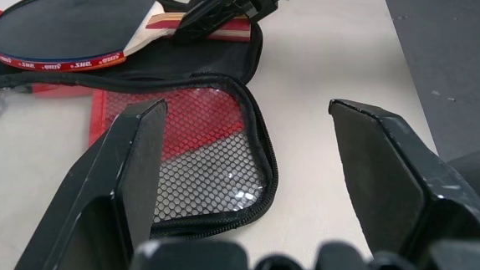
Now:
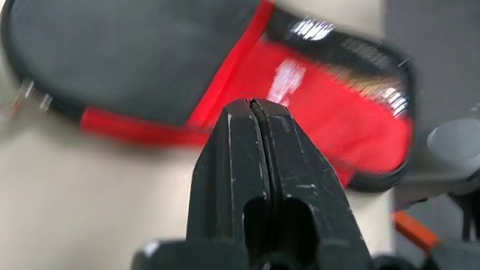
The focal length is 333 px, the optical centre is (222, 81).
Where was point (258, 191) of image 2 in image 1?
on the gripper
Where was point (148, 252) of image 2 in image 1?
on the gripper
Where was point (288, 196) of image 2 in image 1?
on the gripper
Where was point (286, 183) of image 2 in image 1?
on the gripper
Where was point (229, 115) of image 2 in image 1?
on the gripper
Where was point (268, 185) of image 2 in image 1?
on the gripper
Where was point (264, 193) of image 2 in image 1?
on the gripper
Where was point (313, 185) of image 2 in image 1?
on the gripper
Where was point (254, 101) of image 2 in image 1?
on the gripper
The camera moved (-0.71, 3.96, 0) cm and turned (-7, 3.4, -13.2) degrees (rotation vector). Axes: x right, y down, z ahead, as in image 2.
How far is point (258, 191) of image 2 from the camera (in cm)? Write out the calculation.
Match in image 1: it moves with the camera, so can't triangulate
Estimated depth ≈ 5.9 cm
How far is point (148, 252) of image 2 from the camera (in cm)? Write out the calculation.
Match in image 1: it moves with the camera, so can't triangulate
Estimated depth ≈ 4.8 cm
